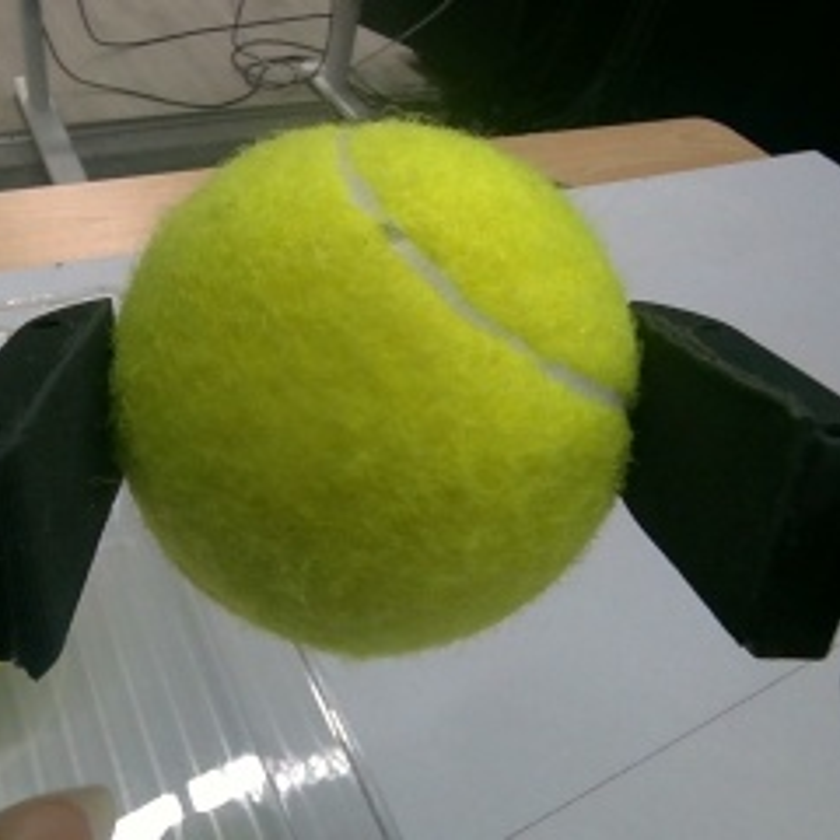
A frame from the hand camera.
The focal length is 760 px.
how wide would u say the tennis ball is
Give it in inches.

about 2.6 inches

